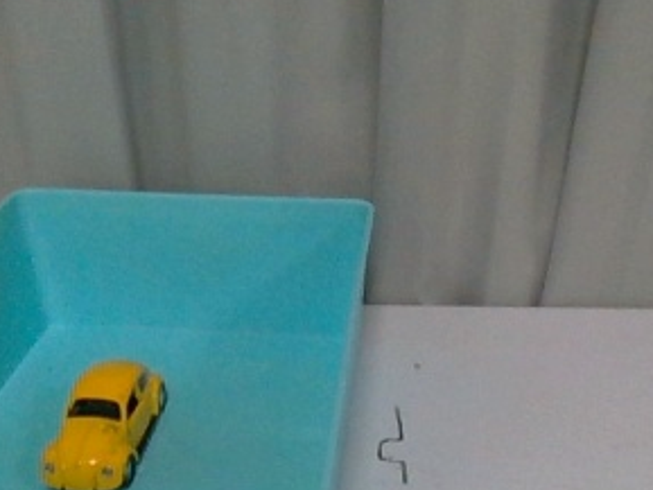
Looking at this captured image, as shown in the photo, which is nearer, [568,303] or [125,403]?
[125,403]

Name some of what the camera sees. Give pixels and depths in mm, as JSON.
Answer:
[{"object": "yellow beetle toy", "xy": [105, 425], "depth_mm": 466}]

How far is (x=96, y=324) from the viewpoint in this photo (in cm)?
63.1

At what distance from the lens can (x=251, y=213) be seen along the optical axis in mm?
580

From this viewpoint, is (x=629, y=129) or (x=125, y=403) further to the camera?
(x=629, y=129)

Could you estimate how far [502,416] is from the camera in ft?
1.804

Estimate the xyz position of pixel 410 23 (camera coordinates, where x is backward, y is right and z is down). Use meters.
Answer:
(-0.553, 0.050, -0.131)

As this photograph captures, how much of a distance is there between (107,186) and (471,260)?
0.820ft

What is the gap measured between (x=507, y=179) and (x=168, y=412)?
26.5 cm

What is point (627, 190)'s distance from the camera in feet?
1.963

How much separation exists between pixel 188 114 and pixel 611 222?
0.289 metres

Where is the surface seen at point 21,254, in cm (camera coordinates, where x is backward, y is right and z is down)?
(-59.2, -19.8, 0.7)

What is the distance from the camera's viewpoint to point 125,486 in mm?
478

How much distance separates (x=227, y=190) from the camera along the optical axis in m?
0.617

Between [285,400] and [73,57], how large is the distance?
0.248m

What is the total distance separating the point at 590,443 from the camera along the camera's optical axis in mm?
526

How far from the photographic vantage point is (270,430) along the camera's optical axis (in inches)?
20.73

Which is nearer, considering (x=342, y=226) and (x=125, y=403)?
(x=125, y=403)
